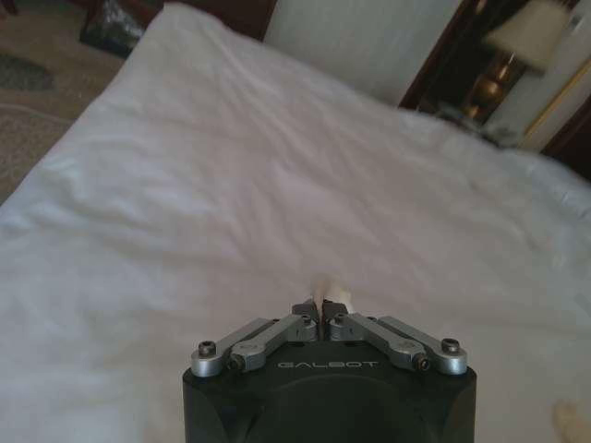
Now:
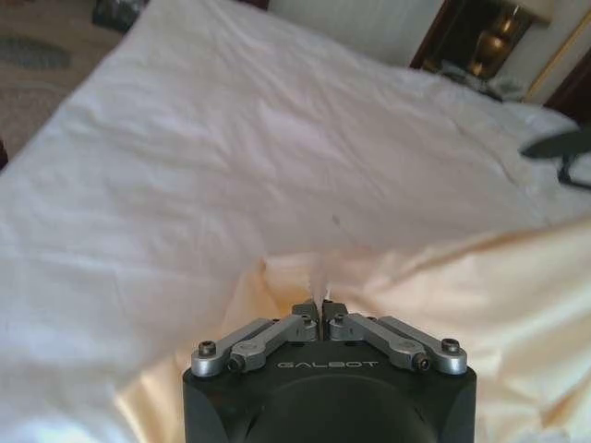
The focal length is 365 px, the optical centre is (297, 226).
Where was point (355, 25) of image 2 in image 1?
[349, 58]
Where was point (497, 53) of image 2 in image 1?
[492, 98]
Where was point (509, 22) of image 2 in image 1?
[505, 69]
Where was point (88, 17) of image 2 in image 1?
[75, 35]
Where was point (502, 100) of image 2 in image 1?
[500, 146]
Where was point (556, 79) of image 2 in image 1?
[551, 128]
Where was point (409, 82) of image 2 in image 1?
[413, 127]
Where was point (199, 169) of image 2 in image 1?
[208, 267]
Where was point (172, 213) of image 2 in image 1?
[175, 350]
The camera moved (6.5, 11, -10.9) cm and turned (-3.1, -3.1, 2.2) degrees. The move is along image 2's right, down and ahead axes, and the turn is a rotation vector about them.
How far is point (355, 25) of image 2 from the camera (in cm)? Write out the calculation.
Match in image 1: (349, 58)
Lens distortion: small
Without the rotation = (349, 58) rotated by (3.1, 3.1, -2.2) degrees = (364, 29)
Shift in x = 364 - 355 = 9 px, too small to triangulate
Depth by eye ≈ 335.6 cm
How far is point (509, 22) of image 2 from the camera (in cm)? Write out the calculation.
Match in image 1: (505, 69)
Lens distortion: small
Without the rotation = (505, 69) rotated by (3.1, 3.1, -2.2) degrees = (531, 30)
Shift in x = 531 - 509 = 22 px
Pixels from centre = 531 - 297 = 234 px
Depth = (focal length * move right - pixels from centre * move ahead) / shift = (365 * 6.5 - 234 * (-10.9)) / 22 = (2372.5 - (-2550.6)) / 22 = 4923.1 / 22 = 223.8 cm
